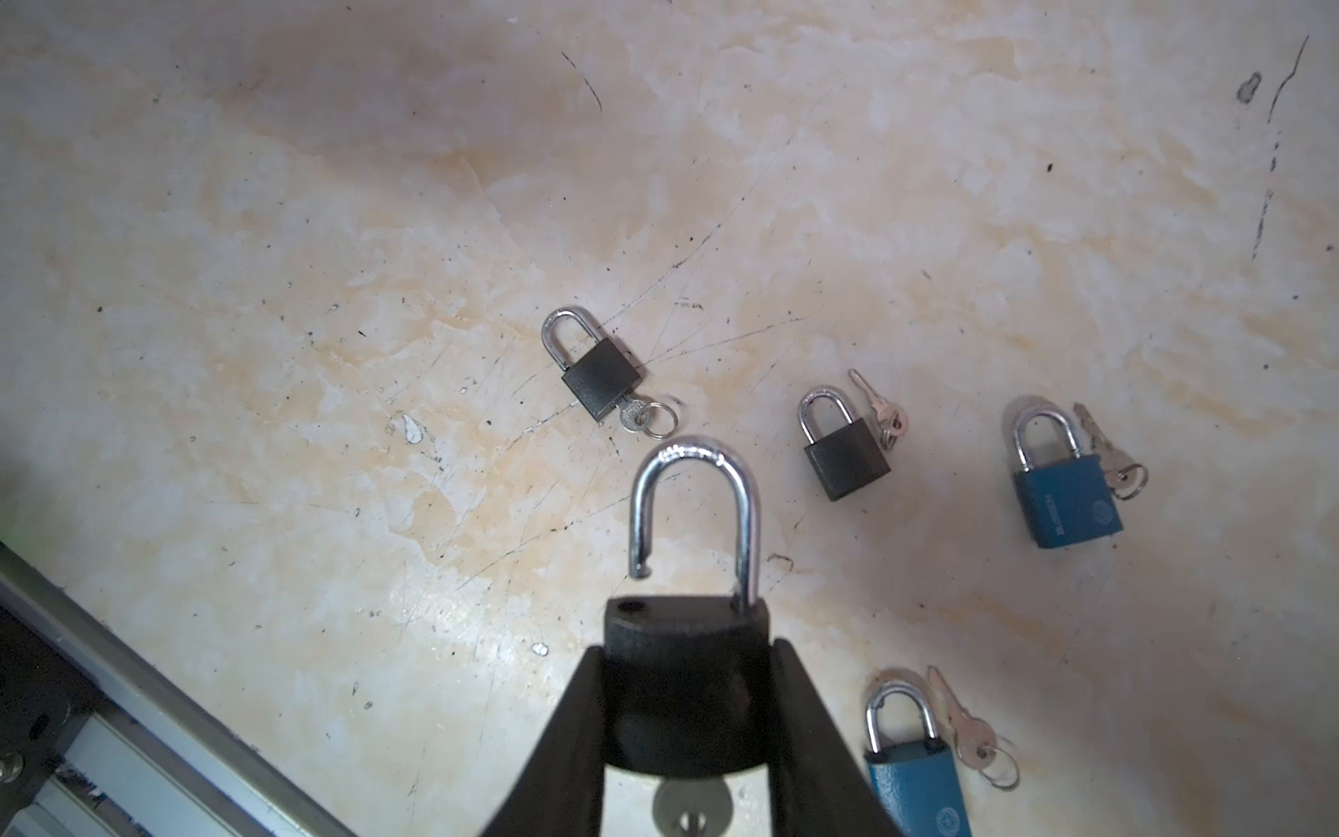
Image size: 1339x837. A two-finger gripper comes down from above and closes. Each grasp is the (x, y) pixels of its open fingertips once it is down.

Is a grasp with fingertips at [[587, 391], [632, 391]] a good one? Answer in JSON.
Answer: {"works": false, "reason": "too_narrow"}

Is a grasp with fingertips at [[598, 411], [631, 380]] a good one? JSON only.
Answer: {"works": false, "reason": "too_narrow"}

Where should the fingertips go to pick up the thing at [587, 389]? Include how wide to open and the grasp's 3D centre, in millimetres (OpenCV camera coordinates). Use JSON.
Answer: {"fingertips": [[575, 430], [653, 361]], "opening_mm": 53, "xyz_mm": [-33, -7, 246]}

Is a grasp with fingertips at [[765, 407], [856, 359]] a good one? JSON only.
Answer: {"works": false, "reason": "slips"}

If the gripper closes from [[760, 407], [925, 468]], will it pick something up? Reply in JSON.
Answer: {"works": false, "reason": "slips"}

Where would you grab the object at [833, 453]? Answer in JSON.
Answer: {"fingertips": [[784, 463], [878, 414]]}

